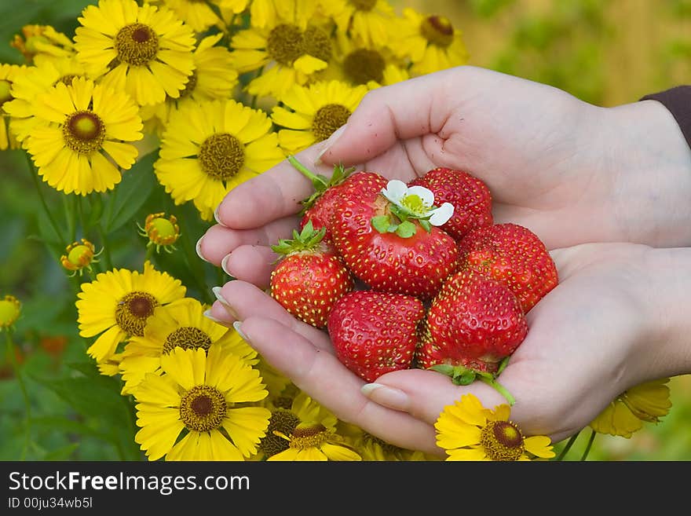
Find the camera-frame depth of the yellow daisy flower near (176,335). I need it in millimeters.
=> About 466 mm.
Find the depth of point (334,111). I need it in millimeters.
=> About 547 mm.
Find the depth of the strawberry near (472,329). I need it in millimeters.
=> About 453 mm.
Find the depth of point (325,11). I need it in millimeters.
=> About 543 mm.
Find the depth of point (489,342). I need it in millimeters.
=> About 454 mm.
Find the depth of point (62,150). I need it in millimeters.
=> About 480 mm.
